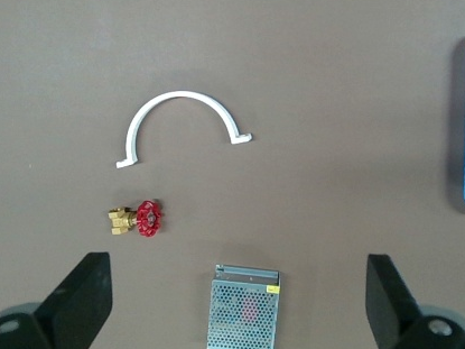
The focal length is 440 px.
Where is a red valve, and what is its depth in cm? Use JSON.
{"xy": [148, 210], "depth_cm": 62.6}
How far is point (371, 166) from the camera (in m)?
0.644
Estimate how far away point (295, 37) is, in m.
0.632
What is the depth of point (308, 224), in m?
0.651
